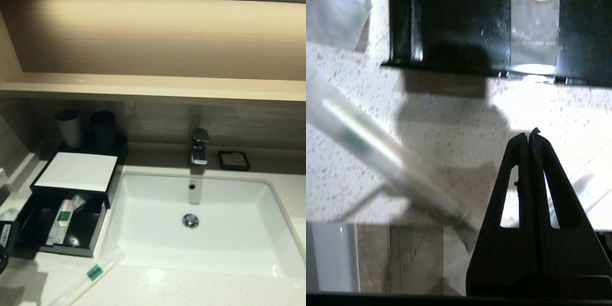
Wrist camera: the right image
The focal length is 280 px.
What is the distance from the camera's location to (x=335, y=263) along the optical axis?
563mm

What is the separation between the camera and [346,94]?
25.4 centimetres

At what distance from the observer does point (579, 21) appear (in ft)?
0.712

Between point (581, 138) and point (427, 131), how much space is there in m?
0.138

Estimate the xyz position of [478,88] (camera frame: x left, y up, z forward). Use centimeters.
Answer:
(-1.7, 5.6, 24.1)

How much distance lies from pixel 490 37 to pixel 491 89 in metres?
0.042

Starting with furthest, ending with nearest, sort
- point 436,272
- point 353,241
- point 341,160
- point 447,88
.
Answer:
1. point 436,272
2. point 353,241
3. point 341,160
4. point 447,88

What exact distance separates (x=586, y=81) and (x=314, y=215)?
0.911ft

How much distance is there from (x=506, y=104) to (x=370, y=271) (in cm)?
50.2

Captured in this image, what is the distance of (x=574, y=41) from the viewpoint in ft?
0.722

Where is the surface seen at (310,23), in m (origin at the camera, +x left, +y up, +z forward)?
(0.114, 0.101, 0.236)

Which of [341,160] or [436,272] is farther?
[436,272]

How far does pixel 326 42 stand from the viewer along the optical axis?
0.244 m

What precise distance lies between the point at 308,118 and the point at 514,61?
17.7 centimetres

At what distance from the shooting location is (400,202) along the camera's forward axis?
27.1 cm

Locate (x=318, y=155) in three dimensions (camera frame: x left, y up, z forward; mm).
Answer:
(123, -2, 269)

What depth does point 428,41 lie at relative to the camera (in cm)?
23.1

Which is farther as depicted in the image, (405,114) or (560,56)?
(405,114)

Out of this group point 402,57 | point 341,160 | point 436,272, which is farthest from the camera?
point 436,272

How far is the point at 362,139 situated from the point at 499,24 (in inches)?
5.87

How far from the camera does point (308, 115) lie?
249mm

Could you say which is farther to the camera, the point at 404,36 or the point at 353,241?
the point at 353,241

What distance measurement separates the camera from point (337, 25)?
0.225 m
